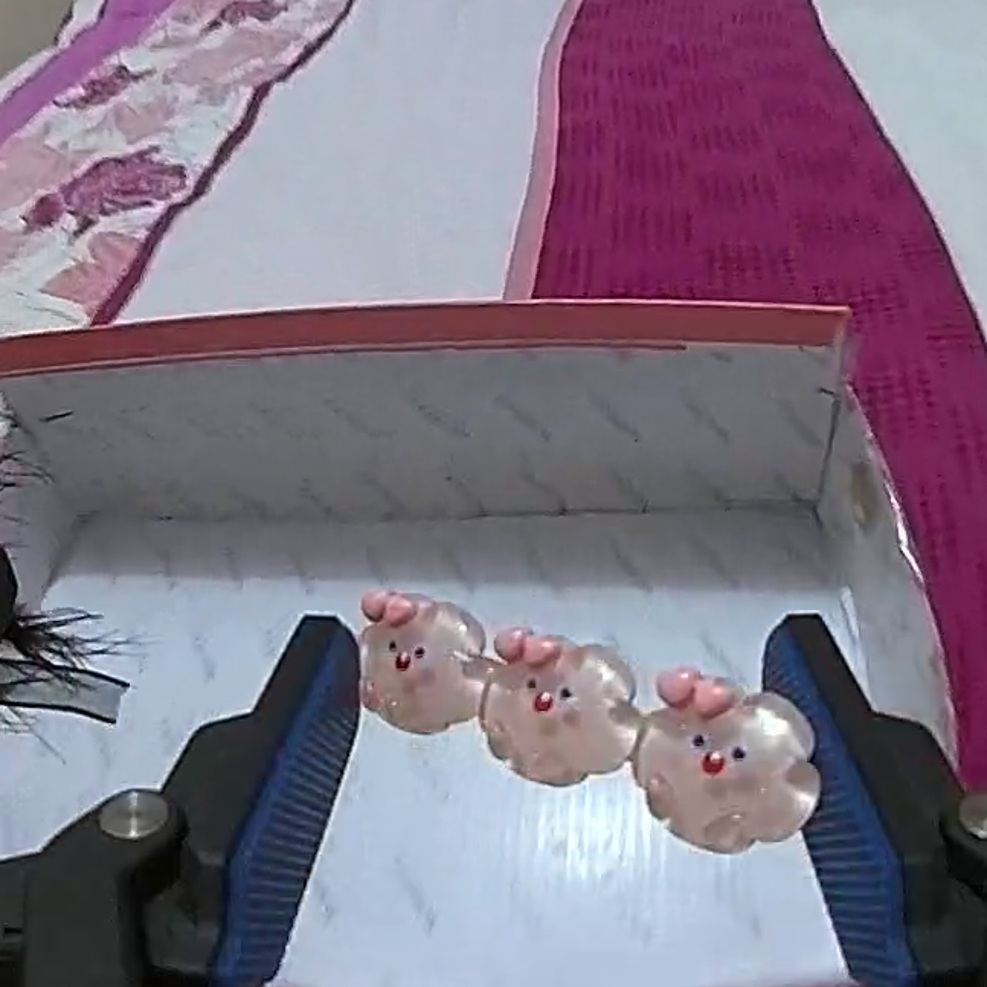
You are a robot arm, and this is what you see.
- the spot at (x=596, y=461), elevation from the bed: 1.8 cm.
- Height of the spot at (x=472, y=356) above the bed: 6.3 cm.
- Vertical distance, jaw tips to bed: 10.4 cm.
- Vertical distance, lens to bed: 21.6 cm.
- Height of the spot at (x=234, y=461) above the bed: 2.2 cm.
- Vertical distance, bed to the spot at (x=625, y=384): 5.1 cm.
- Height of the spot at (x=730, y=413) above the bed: 3.9 cm.
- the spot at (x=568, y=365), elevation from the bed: 5.8 cm.
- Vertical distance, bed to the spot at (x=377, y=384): 5.3 cm.
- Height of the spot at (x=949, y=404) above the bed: 0.0 cm.
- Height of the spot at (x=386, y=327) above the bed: 7.4 cm.
